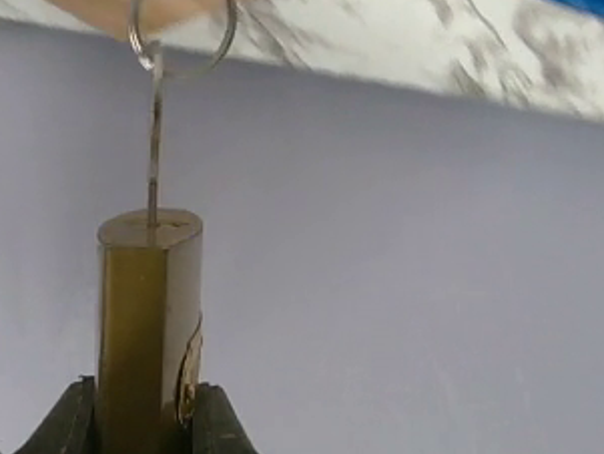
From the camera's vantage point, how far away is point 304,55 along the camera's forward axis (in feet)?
1.641

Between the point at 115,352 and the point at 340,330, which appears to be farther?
the point at 340,330

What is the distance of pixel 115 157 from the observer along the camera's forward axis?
622 mm

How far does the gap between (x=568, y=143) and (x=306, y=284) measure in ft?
0.592

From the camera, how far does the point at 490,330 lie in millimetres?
485

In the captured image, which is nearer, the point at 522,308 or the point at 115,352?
the point at 115,352

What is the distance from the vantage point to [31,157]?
65.7 cm

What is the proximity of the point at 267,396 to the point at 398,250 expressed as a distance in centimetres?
12.8

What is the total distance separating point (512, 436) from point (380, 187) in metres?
0.177

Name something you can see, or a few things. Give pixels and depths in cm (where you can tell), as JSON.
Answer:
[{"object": "brass padlock", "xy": [145, 328], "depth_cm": 10.6}, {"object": "key", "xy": [153, 137]}]

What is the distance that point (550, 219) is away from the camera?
0.493 meters

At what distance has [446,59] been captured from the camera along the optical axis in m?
0.440

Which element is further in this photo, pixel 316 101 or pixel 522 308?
pixel 316 101

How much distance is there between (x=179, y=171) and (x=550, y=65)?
28.3 cm

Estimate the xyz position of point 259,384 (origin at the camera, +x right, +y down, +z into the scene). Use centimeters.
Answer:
(-2.9, 10.6, 52.4)

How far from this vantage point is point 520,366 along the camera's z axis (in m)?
0.474

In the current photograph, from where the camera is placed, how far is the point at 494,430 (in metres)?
0.468

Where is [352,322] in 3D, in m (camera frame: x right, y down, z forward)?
(0.031, 0.062, 0.516)
